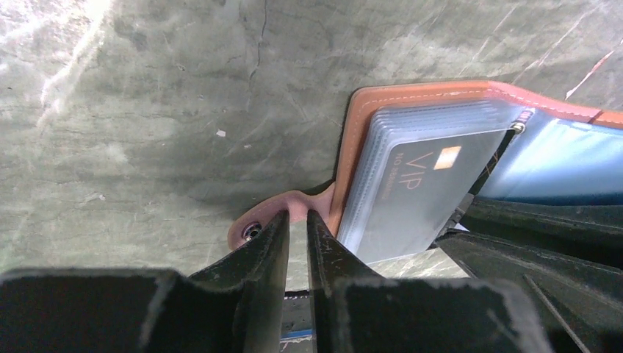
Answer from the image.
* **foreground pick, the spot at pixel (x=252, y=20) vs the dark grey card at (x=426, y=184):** The spot at pixel (x=252, y=20)
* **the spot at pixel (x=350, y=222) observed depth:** 0.150 m
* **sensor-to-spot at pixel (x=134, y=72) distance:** 0.088 m
